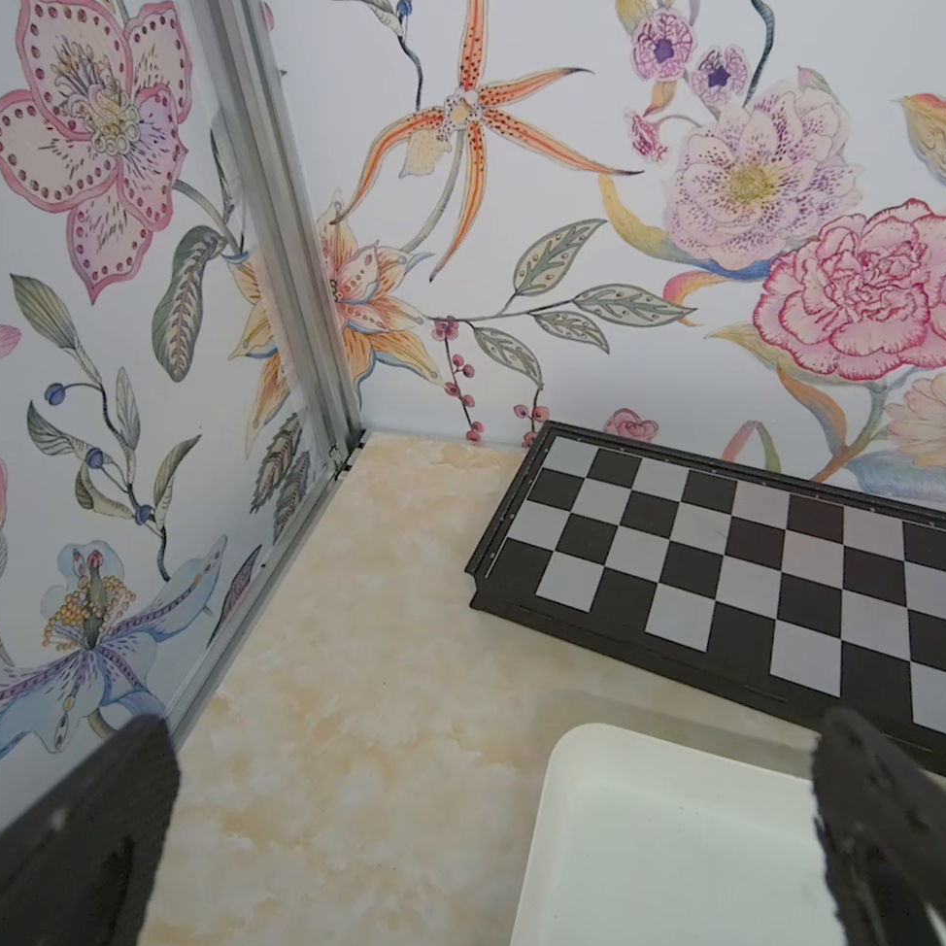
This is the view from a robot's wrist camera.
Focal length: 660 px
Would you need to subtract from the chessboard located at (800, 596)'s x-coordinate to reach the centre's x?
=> yes
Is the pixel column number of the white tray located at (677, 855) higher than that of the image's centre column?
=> yes
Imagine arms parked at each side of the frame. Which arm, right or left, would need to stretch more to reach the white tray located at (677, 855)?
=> left
